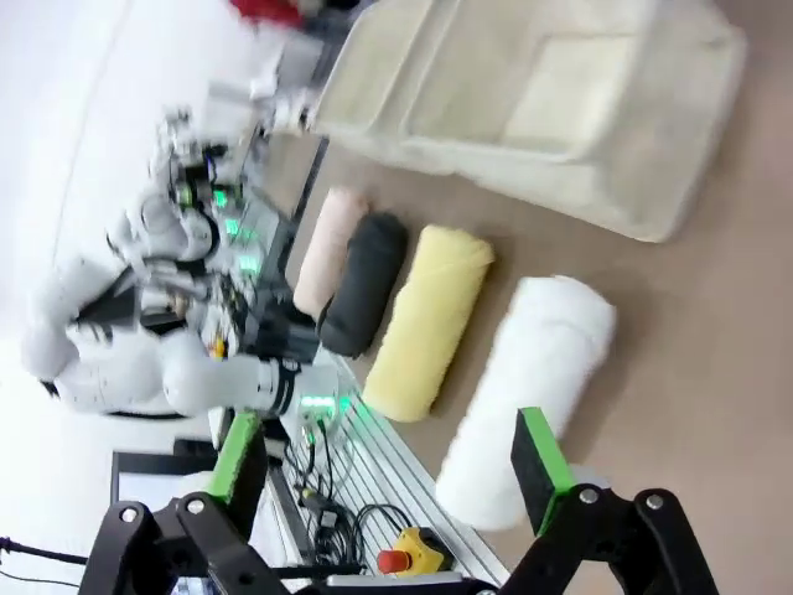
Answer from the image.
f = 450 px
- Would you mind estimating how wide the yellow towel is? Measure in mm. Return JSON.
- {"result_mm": 74}
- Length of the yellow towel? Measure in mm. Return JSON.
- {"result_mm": 211}
